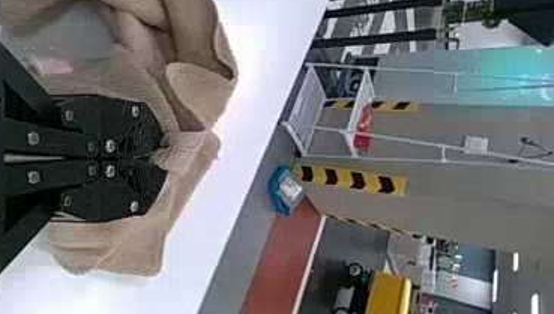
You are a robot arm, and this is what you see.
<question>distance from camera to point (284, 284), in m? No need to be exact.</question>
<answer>2.50 m</answer>
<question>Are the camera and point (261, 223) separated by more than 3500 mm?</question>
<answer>no</answer>
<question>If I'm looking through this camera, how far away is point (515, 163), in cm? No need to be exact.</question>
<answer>185 cm</answer>
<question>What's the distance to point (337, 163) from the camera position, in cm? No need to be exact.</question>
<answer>232 cm</answer>
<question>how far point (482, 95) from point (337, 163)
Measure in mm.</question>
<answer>1075 mm</answer>
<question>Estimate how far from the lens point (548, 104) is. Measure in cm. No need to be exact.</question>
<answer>200 cm</answer>
